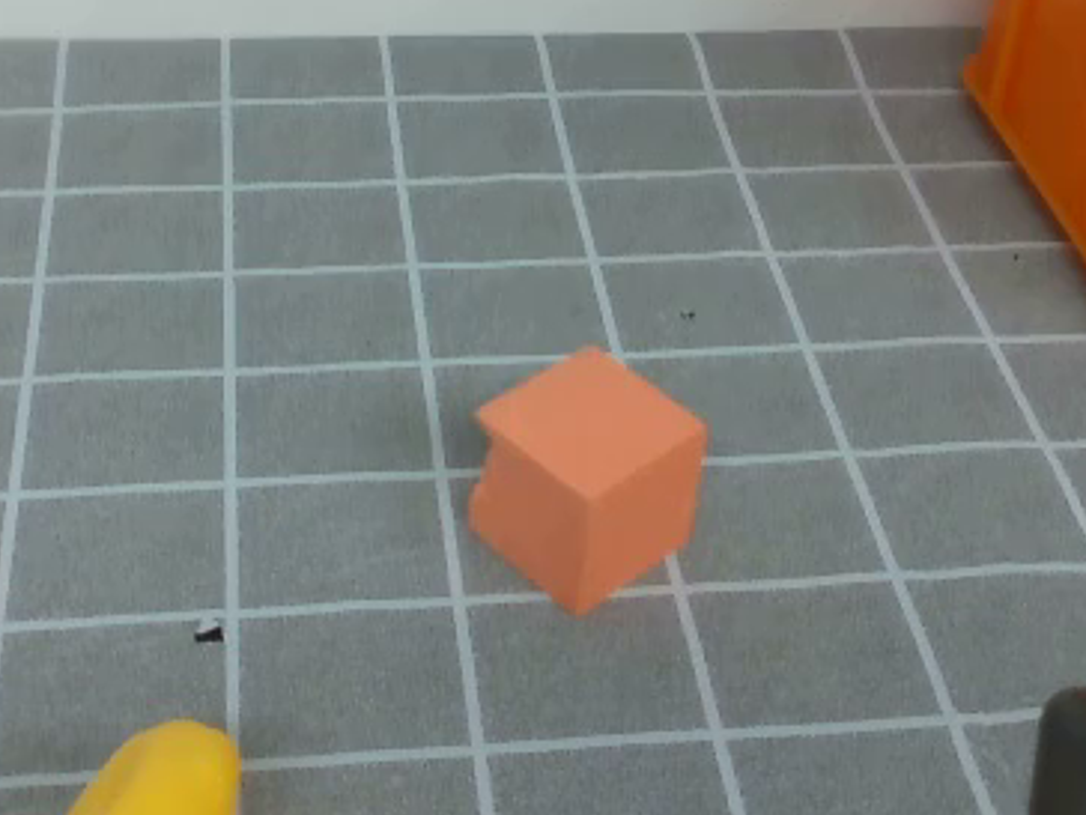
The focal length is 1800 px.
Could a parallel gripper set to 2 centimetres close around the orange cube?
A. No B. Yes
A
